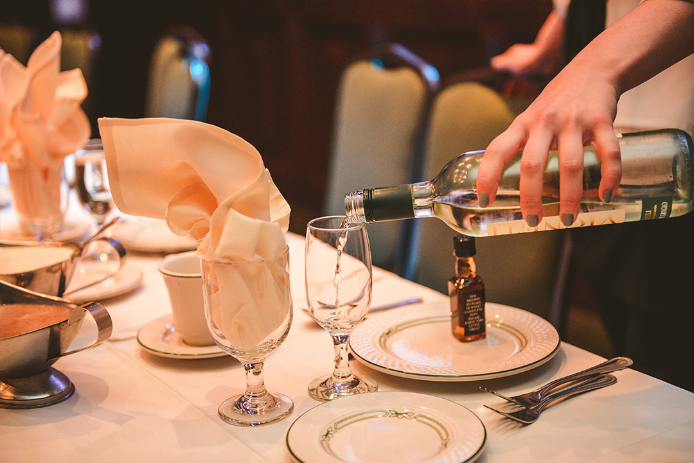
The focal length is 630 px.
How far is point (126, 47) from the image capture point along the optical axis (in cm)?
465

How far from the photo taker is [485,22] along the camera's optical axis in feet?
10.1

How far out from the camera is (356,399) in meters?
0.67

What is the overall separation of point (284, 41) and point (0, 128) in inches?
120

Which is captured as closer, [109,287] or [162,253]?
[109,287]

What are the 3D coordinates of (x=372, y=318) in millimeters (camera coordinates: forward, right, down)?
(922, 37, 127)

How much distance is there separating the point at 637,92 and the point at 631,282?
353 mm

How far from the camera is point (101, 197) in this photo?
1.31 m

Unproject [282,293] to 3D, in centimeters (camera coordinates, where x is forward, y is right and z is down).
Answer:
(66, -7, 7)

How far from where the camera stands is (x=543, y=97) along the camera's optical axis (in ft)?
2.36

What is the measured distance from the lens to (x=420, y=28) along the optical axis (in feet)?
11.0

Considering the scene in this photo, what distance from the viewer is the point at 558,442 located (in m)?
0.62

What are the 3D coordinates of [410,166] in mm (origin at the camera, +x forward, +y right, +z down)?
(1585, 161, -164)

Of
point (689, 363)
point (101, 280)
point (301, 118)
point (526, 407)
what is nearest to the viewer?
point (526, 407)

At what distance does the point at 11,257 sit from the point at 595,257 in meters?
1.04

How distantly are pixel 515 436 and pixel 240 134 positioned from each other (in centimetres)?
401

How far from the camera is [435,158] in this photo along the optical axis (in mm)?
1459

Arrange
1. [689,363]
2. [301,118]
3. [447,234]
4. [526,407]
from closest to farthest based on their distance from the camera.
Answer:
[526,407] → [689,363] → [447,234] → [301,118]

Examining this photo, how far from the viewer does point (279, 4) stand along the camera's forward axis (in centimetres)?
402

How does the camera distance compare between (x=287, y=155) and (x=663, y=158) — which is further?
(x=287, y=155)

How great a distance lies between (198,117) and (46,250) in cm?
141

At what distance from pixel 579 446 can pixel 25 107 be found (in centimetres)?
117

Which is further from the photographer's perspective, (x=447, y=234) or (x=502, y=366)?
(x=447, y=234)
